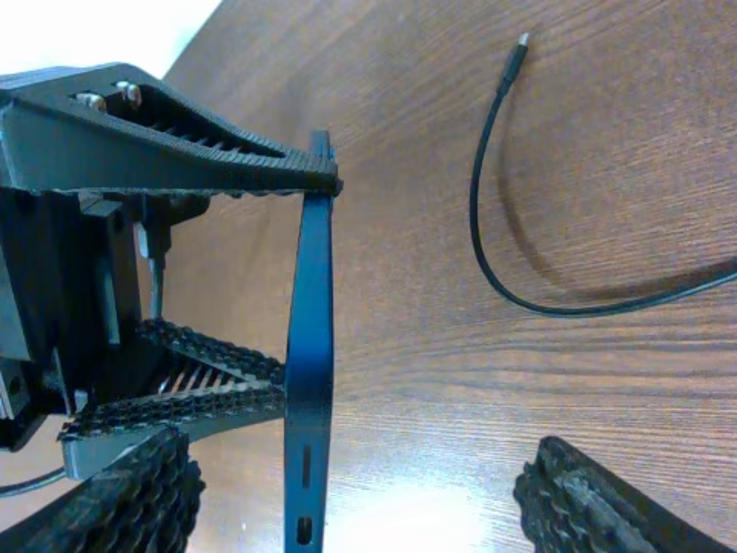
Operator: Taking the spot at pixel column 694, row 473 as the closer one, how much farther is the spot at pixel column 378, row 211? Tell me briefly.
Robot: Looks like 14.3 cm.
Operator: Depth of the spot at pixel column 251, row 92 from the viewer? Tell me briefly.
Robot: Looks like 48.7 cm.
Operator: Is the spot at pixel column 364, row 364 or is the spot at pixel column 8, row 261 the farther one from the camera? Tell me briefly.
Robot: Looks like the spot at pixel column 364, row 364.
